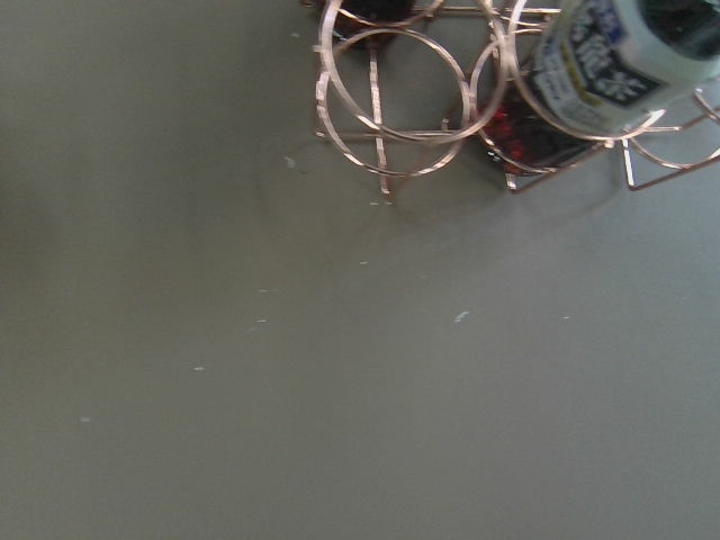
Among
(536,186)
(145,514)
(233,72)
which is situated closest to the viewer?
(145,514)

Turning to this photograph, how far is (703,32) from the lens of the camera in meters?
0.191

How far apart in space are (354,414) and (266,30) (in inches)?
10.42

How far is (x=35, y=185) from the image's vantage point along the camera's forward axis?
327 mm

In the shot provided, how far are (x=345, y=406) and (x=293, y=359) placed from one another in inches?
1.83

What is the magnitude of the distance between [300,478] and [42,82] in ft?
0.991

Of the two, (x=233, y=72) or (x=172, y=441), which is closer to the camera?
(x=172, y=441)

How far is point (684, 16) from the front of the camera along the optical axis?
190 mm

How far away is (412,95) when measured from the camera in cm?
36.6

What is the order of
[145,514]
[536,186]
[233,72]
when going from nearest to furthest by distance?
1. [145,514]
2. [233,72]
3. [536,186]

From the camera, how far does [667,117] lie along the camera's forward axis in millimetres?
391

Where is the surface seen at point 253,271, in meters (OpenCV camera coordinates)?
(-0.070, -0.001, 0.341)

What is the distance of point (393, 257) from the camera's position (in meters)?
0.355

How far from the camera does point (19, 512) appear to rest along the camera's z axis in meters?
0.311

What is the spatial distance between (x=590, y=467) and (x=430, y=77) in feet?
0.965

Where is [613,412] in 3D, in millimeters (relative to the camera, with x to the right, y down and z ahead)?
(178, 98, 367)

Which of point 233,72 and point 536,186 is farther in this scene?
point 536,186

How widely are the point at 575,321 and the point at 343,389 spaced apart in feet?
0.557

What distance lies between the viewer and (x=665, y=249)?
0.383 meters

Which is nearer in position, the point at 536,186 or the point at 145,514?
the point at 145,514

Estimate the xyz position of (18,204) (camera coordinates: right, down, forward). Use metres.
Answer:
(-0.213, -0.043, 0.325)

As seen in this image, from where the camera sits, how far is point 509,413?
1.171 feet

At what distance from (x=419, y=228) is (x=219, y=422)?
0.595 feet
